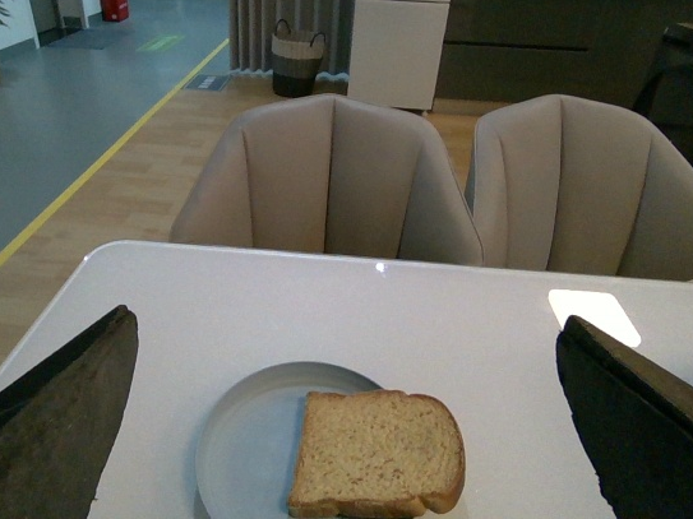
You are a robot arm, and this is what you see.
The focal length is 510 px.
**Question:** How far left or right should I steer the arm to line up with the bread at <379, 454>?
**Answer:** 52 millimeters right

**Question:** How far left or right should I steer the arm to line up with the plate at <236, 444>?
**Answer:** 58 millimeters left

**Question:** From where this photo was taken, how far away is the plate at <236, 444>?
**Answer:** Approx. 408 millimeters

**Question:** how far till the fingertips are even with the bread at <379, 454>
**Answer:** Approx. 162 millimeters

